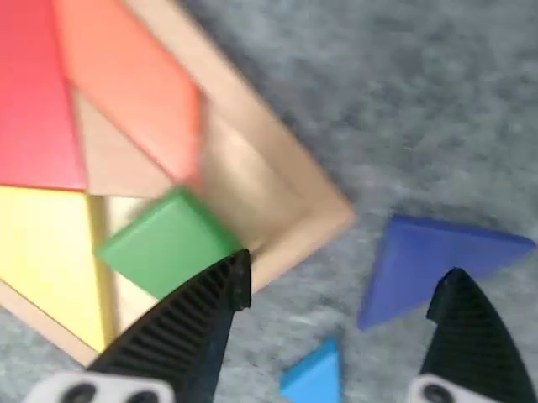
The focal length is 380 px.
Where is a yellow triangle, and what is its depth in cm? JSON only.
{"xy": [43, 251], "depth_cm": 13.2}
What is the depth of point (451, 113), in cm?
11.3
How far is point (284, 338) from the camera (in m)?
0.15
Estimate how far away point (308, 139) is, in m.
0.12
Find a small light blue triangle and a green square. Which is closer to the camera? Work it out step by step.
Small light blue triangle: pixel (316, 374), depth ≈ 14.9 cm
Green square: pixel (169, 244), depth ≈ 12.1 cm
Depths: 12.1 < 14.9
Closer: green square
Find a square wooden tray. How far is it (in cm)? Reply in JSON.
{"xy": [290, 196], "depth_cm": 12.4}
